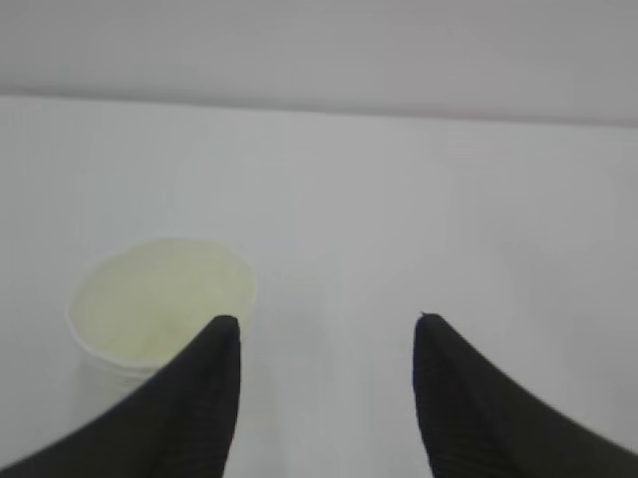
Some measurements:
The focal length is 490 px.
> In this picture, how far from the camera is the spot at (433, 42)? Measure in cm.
53.2
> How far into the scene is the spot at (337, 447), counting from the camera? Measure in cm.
23.4
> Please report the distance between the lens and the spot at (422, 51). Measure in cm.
53.8
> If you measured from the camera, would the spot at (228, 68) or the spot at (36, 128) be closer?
spot at (36, 128)
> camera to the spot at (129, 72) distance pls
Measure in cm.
51.9
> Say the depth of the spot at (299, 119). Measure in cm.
51.4
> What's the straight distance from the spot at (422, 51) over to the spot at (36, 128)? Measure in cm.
39.0
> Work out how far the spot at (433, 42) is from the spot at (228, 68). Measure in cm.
22.2
